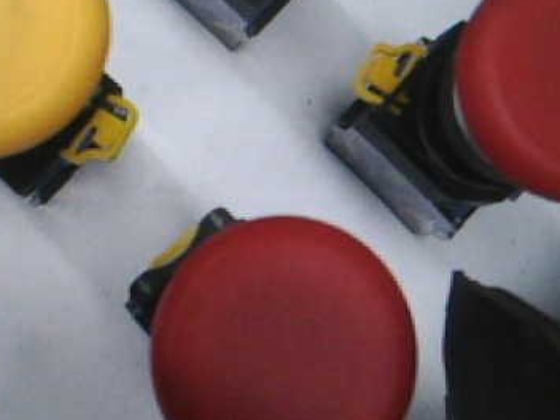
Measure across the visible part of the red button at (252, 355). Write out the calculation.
True size ≈ 3.7 cm
Opposite edges: (151, 355), (414, 355)
Size in the image = 414 - 151 = 263 px
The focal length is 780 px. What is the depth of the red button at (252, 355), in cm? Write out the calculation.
Distance from the camera = focal length * true size / size in the image = 780 * 3.7 / 263 = 11.0 cm
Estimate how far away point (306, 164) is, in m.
0.190
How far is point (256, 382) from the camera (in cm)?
10.7
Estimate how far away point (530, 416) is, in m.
0.094
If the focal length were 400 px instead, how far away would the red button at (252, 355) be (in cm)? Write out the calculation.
Distance from the camera = focal length * true size / size in the image = 400 * 3.7 / 263 = 5.6 cm
